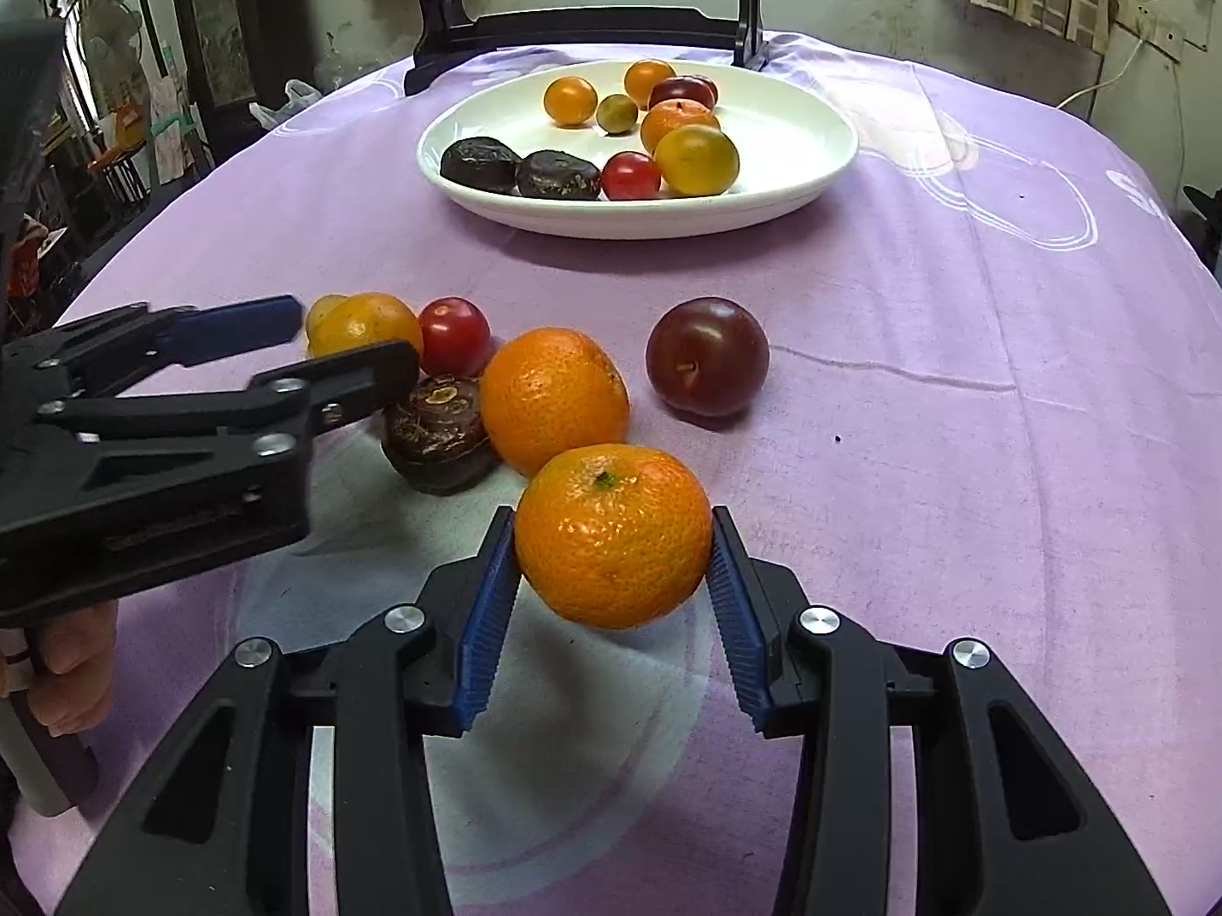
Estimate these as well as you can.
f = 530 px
Answer false or true: the brown wrinkled fruit @ x=440, y=433 is to the left of the dark plum.
true

If you slide a sheet of paper up over the printed photo from its bottom edge, which of the mandarin @ x=611, y=534 or the dark plum gets hidden first?
the mandarin

If a depth cutoff kept only the closer of the mandarin @ x=611, y=534 and the dark plum, would the mandarin @ x=611, y=534 be cut out?
no

Which side of the brown wrinkled fruit @ x=440, y=433, right or left in the camera view, faces away from the dark plum?
left

In pixel coordinates where y counts downward from the top row, which of the mandarin @ x=611, y=534 or the dark plum has the larger y value?
the mandarin

